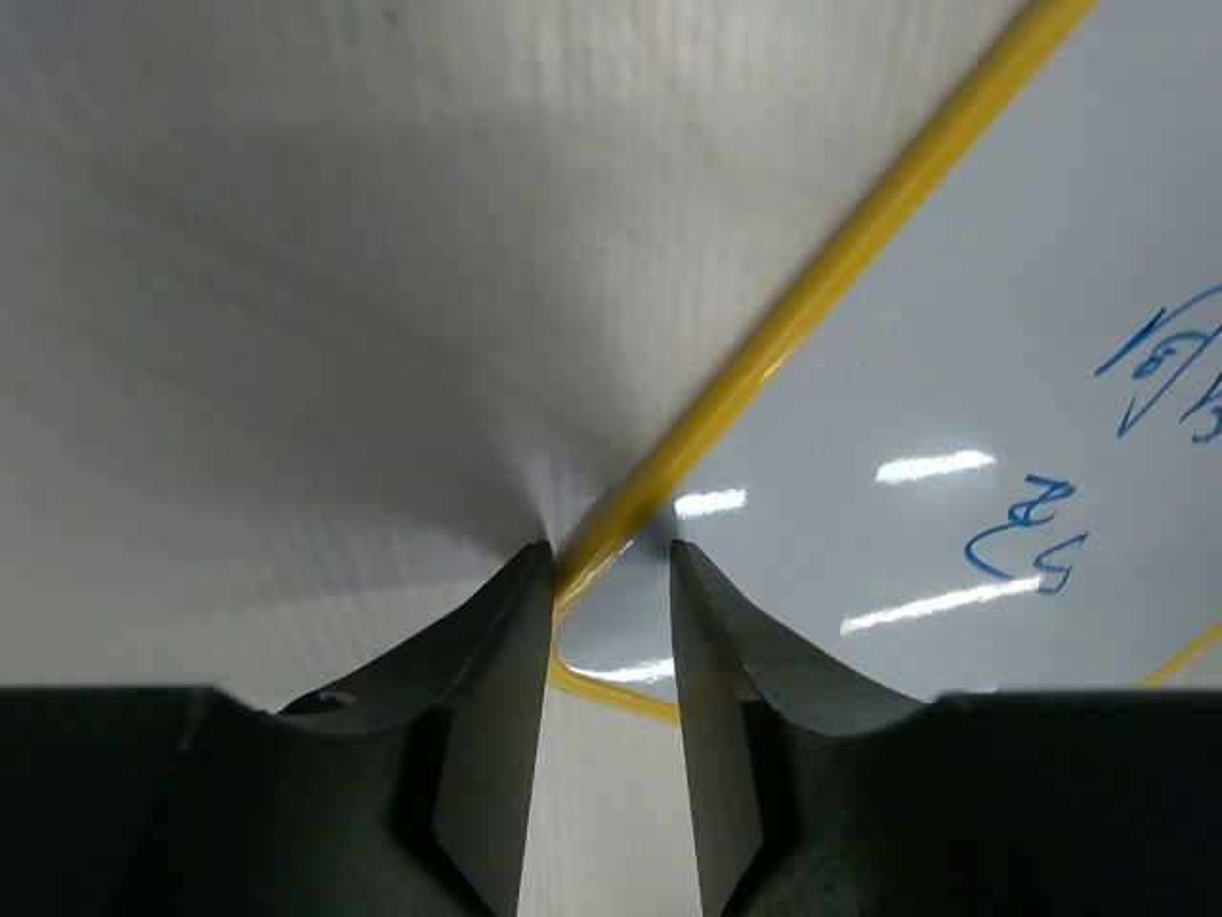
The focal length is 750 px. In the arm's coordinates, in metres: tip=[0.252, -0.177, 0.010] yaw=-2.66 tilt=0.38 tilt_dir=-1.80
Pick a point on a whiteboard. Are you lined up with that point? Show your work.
Whiteboard: pixel (965, 495)
Where the gripper would land: (602, 544)
Error right in the picture: about 0.086 m
Error up in the picture: about -0.003 m
Picture right, in the arm's axes = (cos(yaw), sin(yaw)) = (cos(-2.66), sin(-2.66)) = (-0.886, -0.463)
Picture up, in the arm's axes = (-sin(yaw), cos(yaw)) = (0.463, -0.886)
Move = error right * picture right + error up * picture up = 0.086 * (-0.886, -0.463) + (-0.003) * (0.463, -0.886) = (-0.078, -0.037) m
Goal = tip + move = (0.252, -0.177) + (-0.078, -0.037) = (0.174, -0.214) m
Length of the move = sqrt((-0.078)^2 + (-0.037)^2) = 0.086 m
Lined up (within 0.02 m)? 0.086 >= 0.02, so no
